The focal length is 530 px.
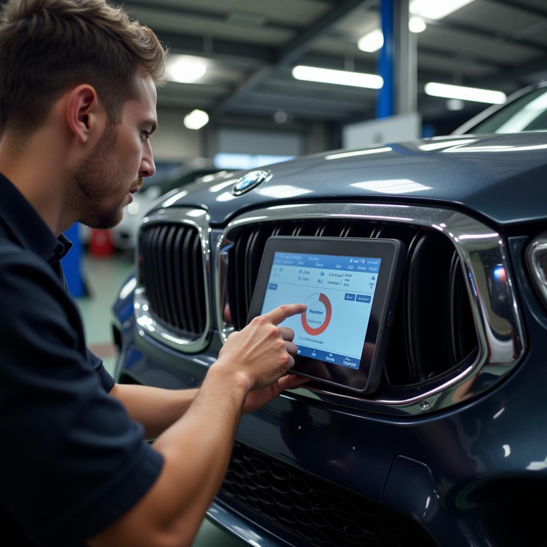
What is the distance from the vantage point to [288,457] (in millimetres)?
1002

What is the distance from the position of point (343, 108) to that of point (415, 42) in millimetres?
5862

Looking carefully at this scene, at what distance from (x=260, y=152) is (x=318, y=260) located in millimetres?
15880

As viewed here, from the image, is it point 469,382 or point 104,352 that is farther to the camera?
point 104,352

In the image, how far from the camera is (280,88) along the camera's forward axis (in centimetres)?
1258

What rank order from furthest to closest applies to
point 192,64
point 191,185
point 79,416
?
1. point 192,64
2. point 191,185
3. point 79,416

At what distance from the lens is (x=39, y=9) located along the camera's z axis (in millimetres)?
880

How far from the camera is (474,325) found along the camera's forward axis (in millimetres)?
851

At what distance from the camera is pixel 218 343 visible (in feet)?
4.16

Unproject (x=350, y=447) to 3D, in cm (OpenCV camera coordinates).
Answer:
(13, 30, 89)

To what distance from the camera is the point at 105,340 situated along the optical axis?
150 inches

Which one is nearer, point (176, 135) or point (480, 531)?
point (480, 531)

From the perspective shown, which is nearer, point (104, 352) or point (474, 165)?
point (474, 165)

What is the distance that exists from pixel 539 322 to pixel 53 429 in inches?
25.4

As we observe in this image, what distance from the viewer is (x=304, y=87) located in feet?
40.8

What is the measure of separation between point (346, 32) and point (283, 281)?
332 inches

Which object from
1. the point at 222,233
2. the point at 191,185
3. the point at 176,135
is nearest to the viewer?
the point at 222,233

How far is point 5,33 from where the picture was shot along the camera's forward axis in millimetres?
870

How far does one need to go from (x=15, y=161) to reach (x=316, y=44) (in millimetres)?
9308

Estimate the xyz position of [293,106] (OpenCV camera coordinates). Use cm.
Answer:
(56, -469, 1472)

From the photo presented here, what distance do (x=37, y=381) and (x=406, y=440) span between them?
0.55 meters

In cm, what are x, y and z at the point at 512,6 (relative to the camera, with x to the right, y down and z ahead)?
(334, -373, 736)

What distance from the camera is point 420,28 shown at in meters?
8.16
